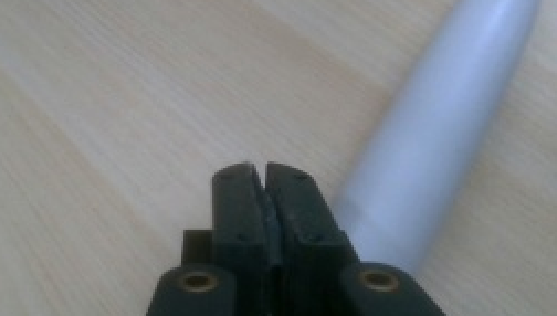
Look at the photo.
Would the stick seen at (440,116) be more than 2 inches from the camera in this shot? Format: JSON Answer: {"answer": true}
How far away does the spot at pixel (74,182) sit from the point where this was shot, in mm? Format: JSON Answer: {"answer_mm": 137}
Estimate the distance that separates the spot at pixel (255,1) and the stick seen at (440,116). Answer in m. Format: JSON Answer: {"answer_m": 0.077}
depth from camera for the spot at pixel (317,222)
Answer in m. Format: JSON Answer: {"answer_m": 0.082}
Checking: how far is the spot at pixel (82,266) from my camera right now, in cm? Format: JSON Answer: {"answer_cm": 12.5}
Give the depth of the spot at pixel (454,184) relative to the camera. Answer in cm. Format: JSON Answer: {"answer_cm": 13.5}
